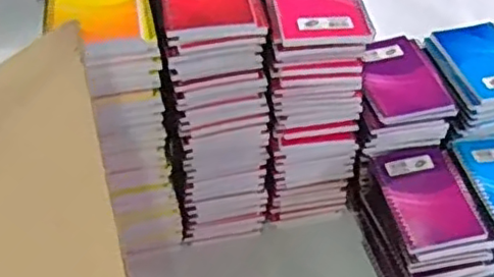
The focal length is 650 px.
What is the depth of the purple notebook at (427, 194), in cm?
67.8
